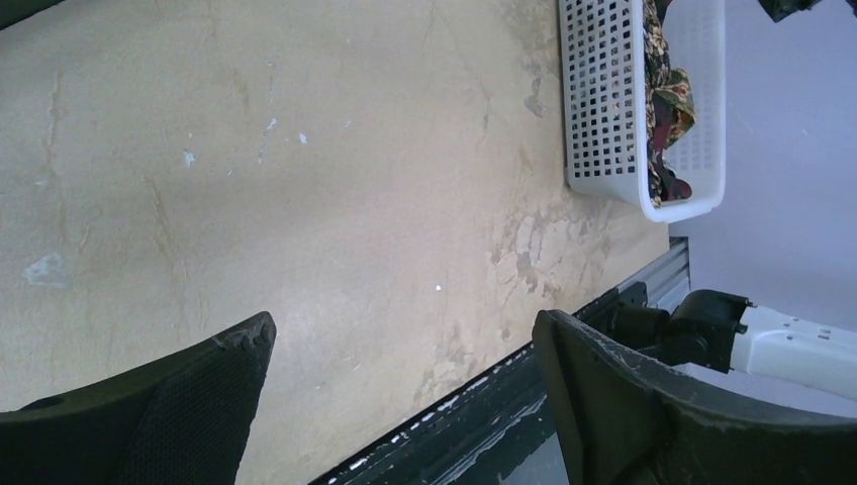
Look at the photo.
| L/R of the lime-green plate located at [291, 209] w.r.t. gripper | lime-green plate not found |
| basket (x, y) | [606, 101] |
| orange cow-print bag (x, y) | orange cow-print bag not visible |
